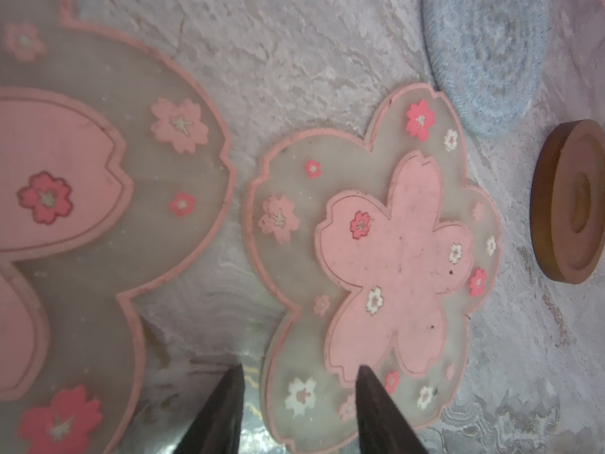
Sideways adjustment for the pink flower coaster at pixel x=403, y=236, in cm? Round it. Digits only. Positive means right.

5

Sideways adjustment for the blue woven round, in cm? Round it. Digits only. Use signs: + is right.

9

In gripper-forward terms, how far away is the blue woven round from the tips, in cm? Round it. Digits only.

11

How far forward along the gripper's pointing direction does the pink flower coaster at pixel x=403, y=236 sit relative to the gripper's fingertips, in cm? Round it. Digits only.

5

Estimate the vertical offset, in the tool frame, from the end-effector axis to the blue woven round. Give it in cm. Round it. Digits only. Count up as positive.

11

